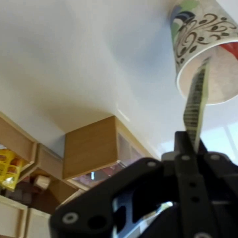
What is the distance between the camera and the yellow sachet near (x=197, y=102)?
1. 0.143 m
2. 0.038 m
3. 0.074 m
1
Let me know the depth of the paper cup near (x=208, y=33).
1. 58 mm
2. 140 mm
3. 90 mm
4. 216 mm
4
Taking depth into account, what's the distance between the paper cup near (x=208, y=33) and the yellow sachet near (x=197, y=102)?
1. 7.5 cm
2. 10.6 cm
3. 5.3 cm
2
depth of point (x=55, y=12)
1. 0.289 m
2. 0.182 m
1
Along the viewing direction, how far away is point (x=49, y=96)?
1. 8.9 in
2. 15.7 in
2
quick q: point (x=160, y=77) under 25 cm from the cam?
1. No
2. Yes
1
